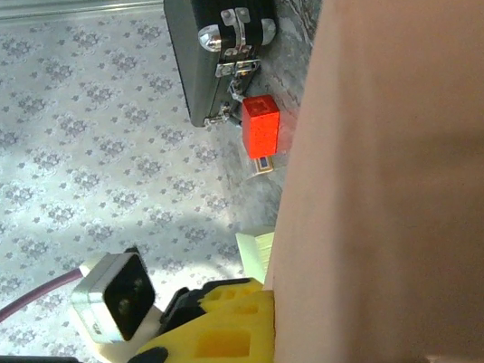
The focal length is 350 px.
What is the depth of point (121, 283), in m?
0.213
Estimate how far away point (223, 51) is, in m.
0.290
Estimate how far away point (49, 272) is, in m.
0.737
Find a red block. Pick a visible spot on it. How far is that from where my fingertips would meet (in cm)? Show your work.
Where the fingertips would meet: pixel (277, 307), depth ≈ 9.3 cm
Red block: pixel (260, 113), depth ≈ 34.0 cm
Ahead = object depth - fingertip depth = 34.0 - 9.3 = 24.7 cm
Right of the fingertips ≈ -1.3 cm
Down from the fingertips ≈ -9.3 cm
Total distance = √(ahead² + right² + down²) = √(24.7² + (-1.3)² + (-9.3)²) = 26.4 cm
